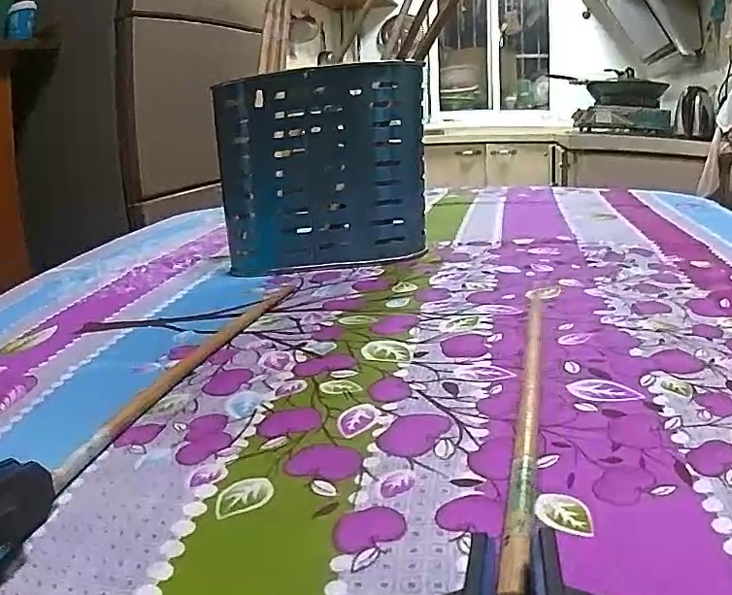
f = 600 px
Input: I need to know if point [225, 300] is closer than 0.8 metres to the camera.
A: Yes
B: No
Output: A: Yes
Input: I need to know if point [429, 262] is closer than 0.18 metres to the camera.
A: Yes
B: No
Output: B: No
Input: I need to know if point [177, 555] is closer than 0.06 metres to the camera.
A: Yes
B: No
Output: B: No
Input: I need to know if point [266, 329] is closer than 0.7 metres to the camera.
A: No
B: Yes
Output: B: Yes
